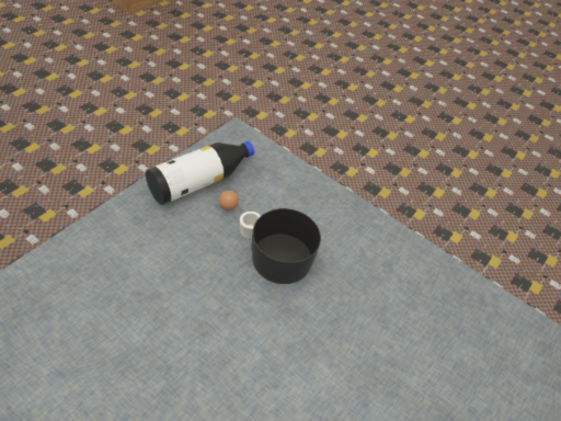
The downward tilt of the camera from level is 49°.
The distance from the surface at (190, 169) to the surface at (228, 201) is 8.8 centimeters.
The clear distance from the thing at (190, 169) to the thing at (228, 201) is 3.1 centimeters.
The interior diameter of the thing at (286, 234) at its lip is 10.9 centimeters.
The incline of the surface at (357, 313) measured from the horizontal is 0°.
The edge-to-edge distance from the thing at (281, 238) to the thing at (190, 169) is 13.9 centimeters.
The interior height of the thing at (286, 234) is 6.4 centimeters.
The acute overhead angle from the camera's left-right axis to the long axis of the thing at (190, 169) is 37°.
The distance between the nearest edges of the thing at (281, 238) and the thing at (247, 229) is 0.6 centimeters.
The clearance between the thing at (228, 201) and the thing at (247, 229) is 3.1 centimeters.
